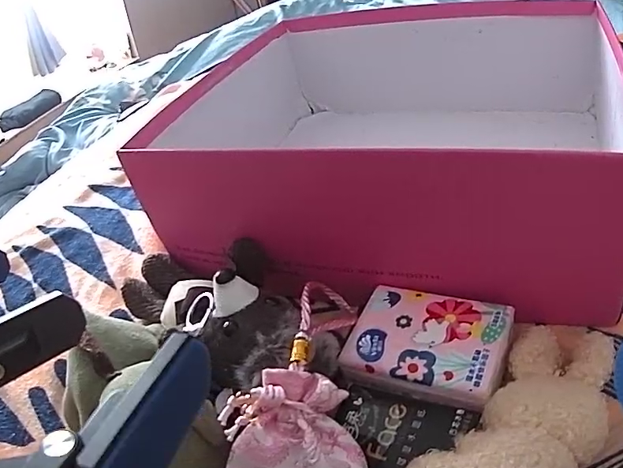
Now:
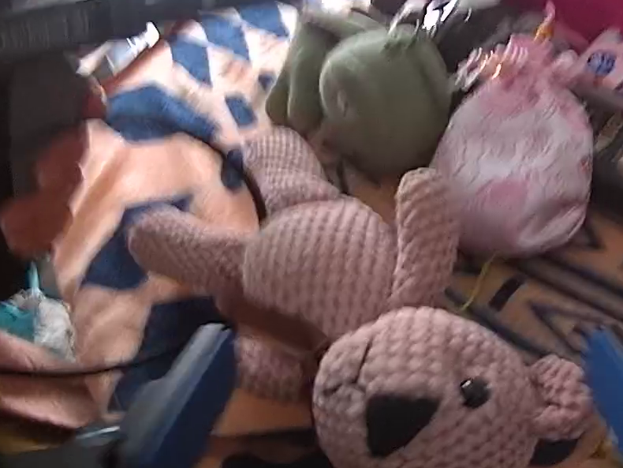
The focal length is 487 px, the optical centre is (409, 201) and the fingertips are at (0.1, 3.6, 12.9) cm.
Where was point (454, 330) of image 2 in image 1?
out of view
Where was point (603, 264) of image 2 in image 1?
out of view
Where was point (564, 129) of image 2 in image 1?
out of view
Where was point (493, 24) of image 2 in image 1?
[249, 336]
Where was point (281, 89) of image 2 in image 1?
[71, 403]
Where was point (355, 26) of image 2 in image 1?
[120, 345]
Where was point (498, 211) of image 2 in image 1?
out of view
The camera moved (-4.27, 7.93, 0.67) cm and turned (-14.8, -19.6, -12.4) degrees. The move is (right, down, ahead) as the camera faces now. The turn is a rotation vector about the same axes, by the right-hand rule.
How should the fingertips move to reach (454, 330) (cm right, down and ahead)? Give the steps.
In image 1: out of view, so can't triangulate
Estimated depth ≈ 11.2 cm
Right of the camera = (x - centre x) · depth / focal length = (454 - 409) · 11.2 / 487 = 1.0 cm
Down from the camera = (y - centre y) · depth / focal length = (330 - 201) · 11.2 / 487 = 3.0 cm
From the fingertips = (right, down, depth) - fingertips = (1.0, 3.0, 11.2) - (0.1, 3.6, 12.9) = (0.9, -0.6, -1.7) cm
Would closing now pinch that exact spot? maybe
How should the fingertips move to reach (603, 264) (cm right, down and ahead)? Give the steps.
In image 1: out of view, so can't triangulate
Estimated depth ≈ 17.2 cm
Right of the camera ≈ 7.3 cm
Down from the camera ≈ 2.4 cm
From the fingertips = (right, down, depth) - fingertips = (7.3, 2.4, 17.2) - (0.1, 3.6, 12.9) = (7.2, -1.2, 4.3) cm
Would closing now pinch that exact spot? no
